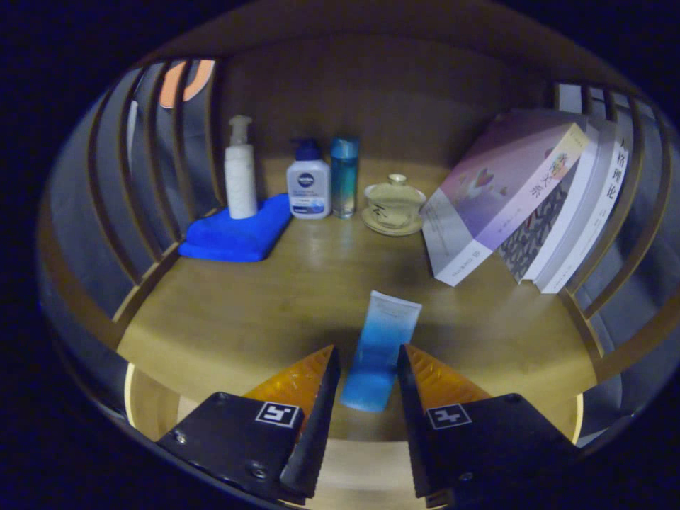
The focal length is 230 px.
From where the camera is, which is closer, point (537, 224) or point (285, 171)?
point (537, 224)

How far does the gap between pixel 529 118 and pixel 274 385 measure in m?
0.332

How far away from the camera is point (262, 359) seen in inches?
6.29

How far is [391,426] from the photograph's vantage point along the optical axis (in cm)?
10.9

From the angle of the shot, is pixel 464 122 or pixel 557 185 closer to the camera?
pixel 557 185

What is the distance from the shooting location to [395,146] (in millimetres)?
284

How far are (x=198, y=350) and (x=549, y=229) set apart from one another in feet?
1.232

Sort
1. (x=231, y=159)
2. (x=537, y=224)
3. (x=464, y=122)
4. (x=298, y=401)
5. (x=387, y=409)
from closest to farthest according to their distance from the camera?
(x=298, y=401) < (x=387, y=409) < (x=537, y=224) < (x=464, y=122) < (x=231, y=159)

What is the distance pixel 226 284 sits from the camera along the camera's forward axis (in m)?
0.233

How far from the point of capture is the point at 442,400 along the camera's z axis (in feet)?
0.208

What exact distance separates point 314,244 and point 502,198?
22.6cm

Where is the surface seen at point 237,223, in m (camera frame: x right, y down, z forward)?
(-0.151, -0.052, 0.307)

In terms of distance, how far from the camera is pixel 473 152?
23.9 centimetres

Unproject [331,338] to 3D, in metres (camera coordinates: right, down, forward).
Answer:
(-0.009, 0.079, 0.177)

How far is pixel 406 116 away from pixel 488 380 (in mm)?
361

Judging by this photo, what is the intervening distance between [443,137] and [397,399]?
354mm

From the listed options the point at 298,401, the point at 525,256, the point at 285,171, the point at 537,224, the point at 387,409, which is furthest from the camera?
the point at 285,171

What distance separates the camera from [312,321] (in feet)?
0.633

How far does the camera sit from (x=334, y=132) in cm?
28.3

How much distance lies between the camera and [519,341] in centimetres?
15.1

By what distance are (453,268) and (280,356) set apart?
0.604 ft

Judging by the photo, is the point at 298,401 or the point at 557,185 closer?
the point at 298,401

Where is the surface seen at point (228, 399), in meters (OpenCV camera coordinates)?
(-0.046, 0.062, 0.061)
